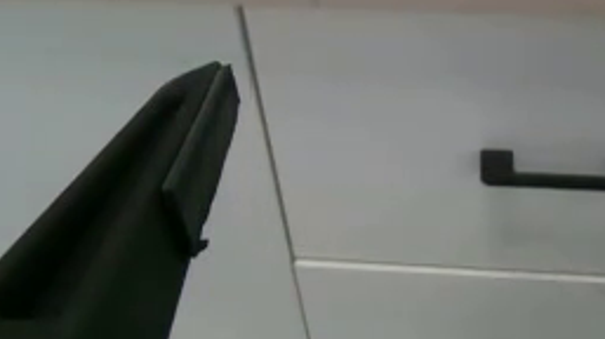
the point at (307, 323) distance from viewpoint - 586mm
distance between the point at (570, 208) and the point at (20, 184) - 356mm
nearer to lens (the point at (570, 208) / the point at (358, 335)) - The point at (570, 208)
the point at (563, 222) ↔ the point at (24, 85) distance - 331mm
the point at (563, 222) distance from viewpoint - 466mm
